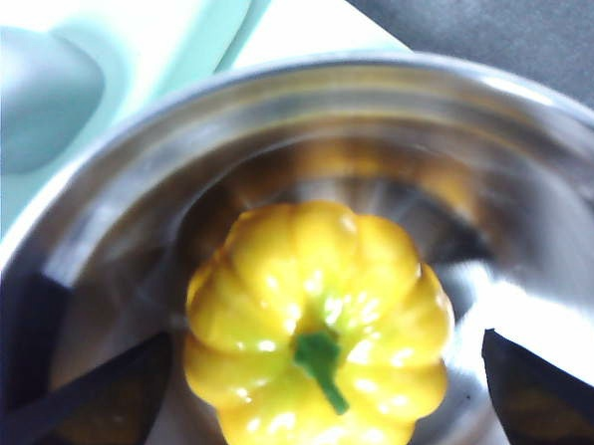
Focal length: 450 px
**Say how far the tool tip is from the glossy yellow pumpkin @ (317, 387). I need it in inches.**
approx. 0.5 in

